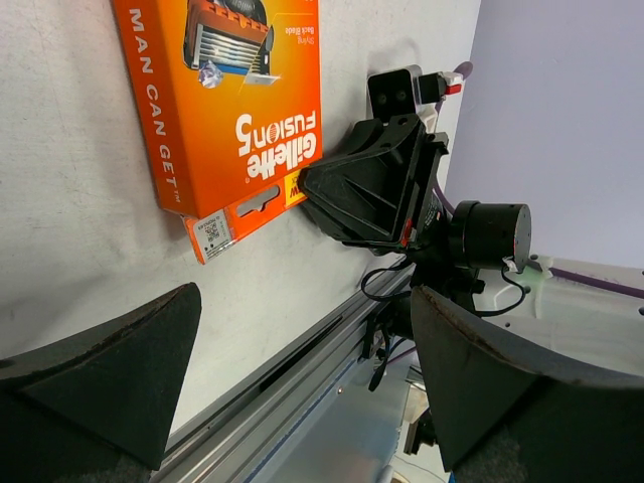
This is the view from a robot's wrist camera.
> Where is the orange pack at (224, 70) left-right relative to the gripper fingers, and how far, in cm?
left 3.3
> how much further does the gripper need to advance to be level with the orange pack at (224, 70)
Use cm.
6.9
